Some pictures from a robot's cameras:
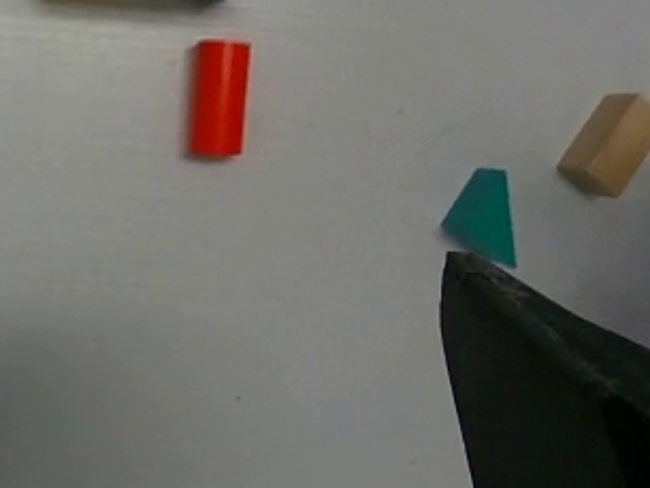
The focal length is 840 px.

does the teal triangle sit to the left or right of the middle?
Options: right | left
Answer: right
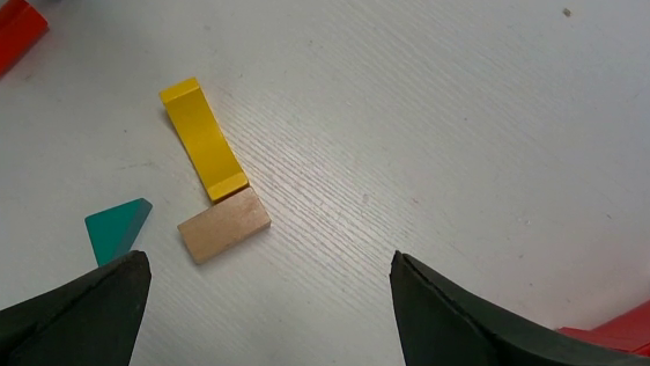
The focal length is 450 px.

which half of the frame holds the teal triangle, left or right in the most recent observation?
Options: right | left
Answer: left
